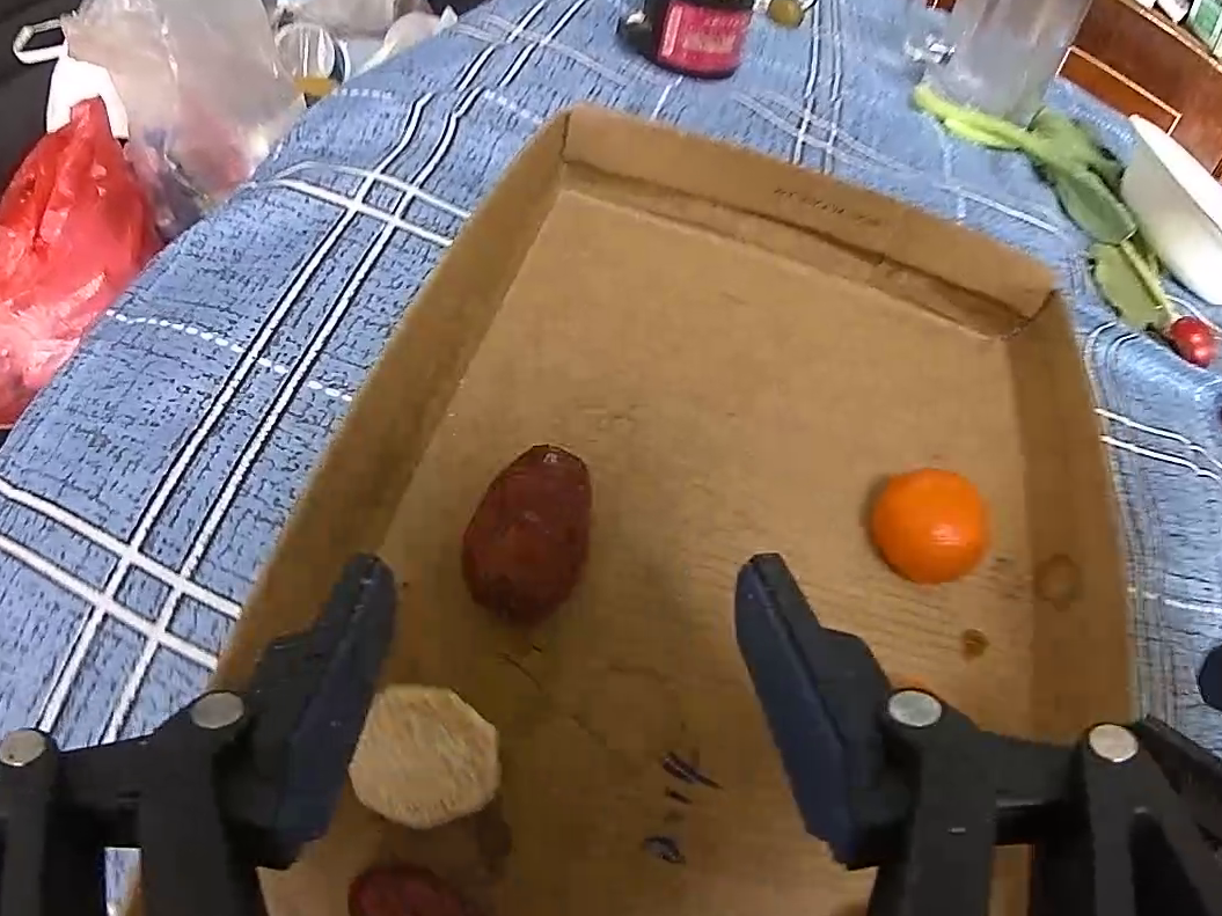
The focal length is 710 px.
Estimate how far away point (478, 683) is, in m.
0.15
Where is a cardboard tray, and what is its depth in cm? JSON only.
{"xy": [746, 339], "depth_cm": 23.2}
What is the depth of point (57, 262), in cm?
44.0
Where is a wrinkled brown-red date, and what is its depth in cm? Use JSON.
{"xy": [527, 533], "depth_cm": 15.7}
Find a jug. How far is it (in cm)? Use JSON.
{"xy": [990, 57], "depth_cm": 34.4}
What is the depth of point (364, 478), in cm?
16.1
